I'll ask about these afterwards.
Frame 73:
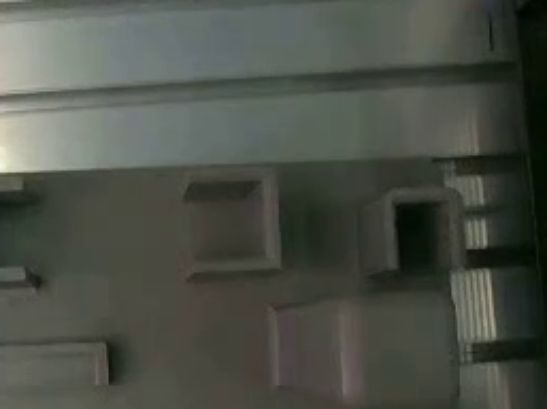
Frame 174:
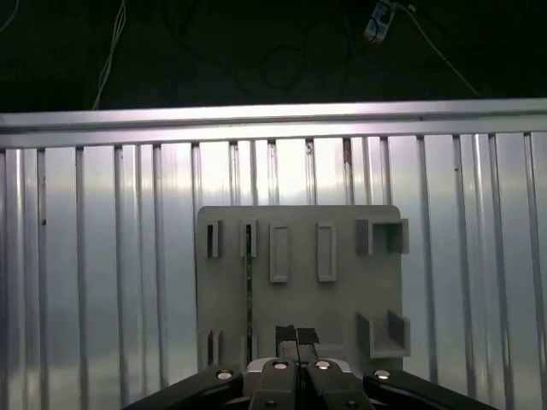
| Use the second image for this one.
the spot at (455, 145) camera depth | 365 millimeters |
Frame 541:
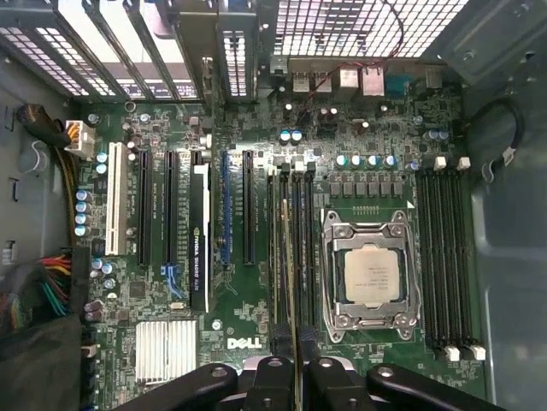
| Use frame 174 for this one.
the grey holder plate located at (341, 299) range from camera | 341 millimeters |
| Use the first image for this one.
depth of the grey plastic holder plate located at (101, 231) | 337 millimeters |
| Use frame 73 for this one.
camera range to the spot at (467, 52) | 383 millimeters |
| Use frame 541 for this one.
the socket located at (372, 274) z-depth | 265 millimeters |
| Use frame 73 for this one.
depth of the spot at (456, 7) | 385 millimeters |
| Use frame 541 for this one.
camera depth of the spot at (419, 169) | 279 millimeters |
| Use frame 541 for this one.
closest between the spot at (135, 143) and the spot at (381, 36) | the spot at (381, 36) |
